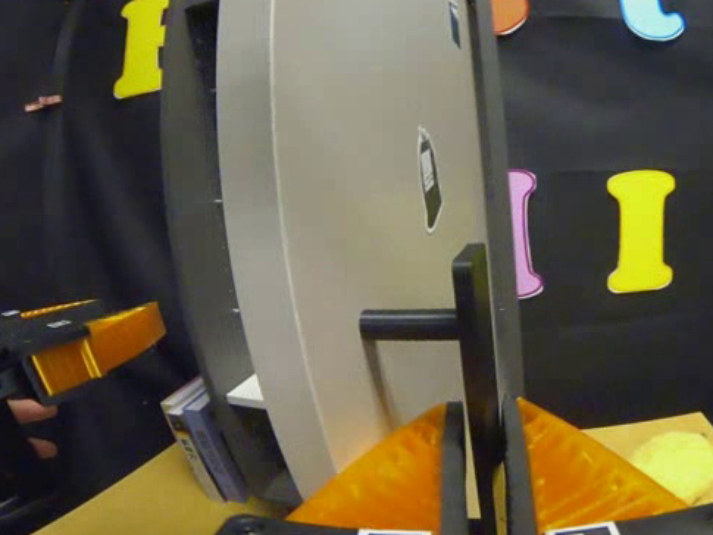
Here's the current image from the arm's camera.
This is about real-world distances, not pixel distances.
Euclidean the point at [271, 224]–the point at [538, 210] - 91.0 cm
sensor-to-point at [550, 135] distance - 88.8 cm
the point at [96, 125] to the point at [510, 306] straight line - 95.9 cm
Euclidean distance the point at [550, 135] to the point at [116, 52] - 100.1 cm
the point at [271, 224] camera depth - 12.4 cm
